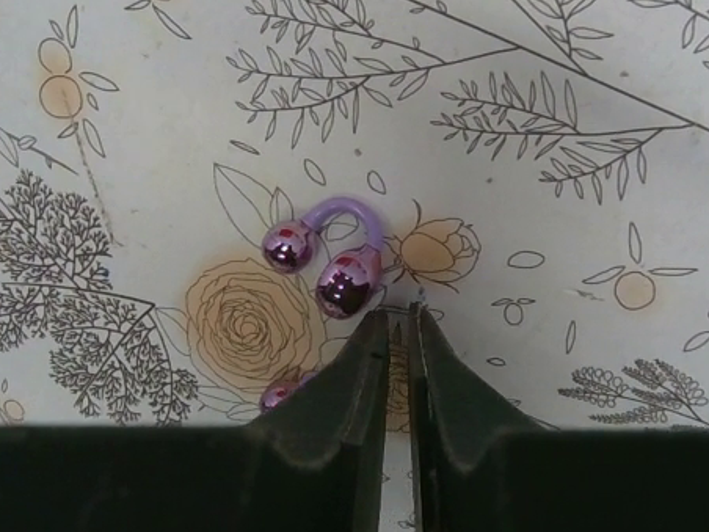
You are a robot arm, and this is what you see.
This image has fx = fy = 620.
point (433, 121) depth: 13.8 cm
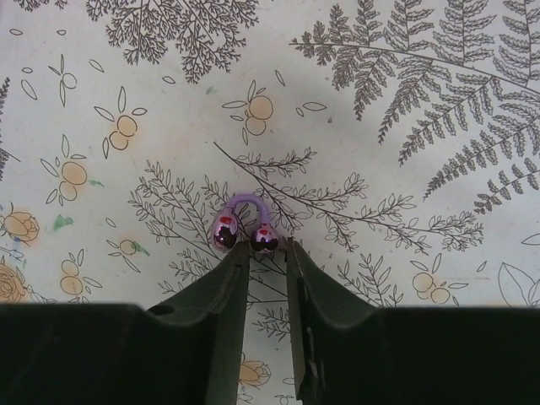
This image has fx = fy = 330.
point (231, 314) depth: 8.5 cm
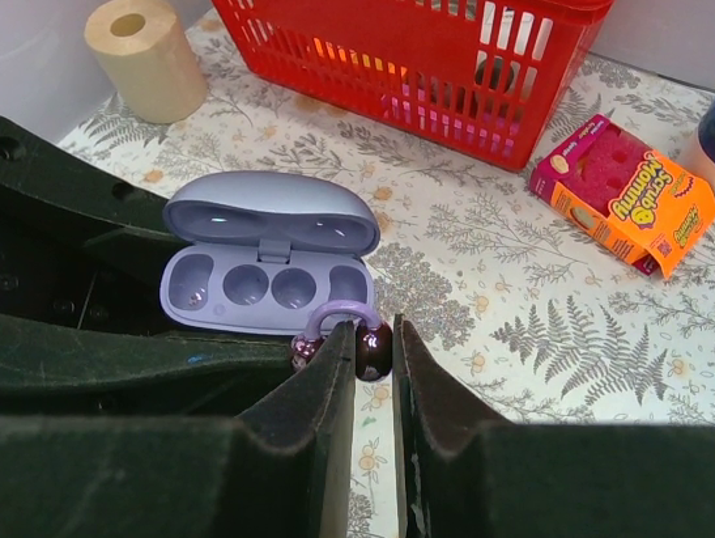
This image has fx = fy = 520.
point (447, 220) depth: 54.4 cm
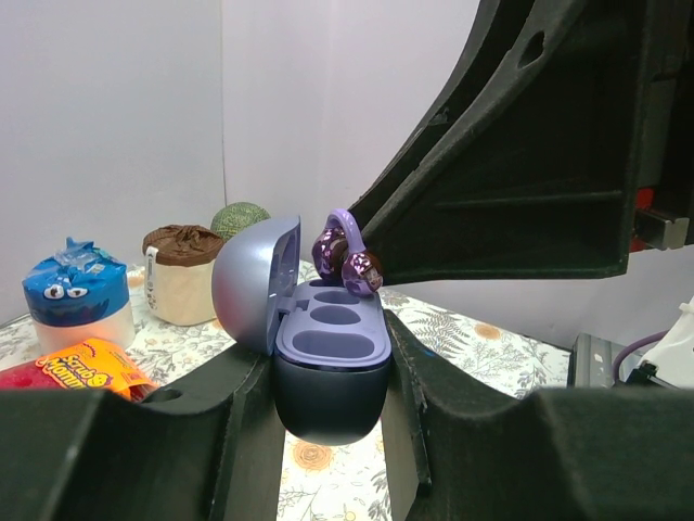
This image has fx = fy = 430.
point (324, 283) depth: 13.1 cm
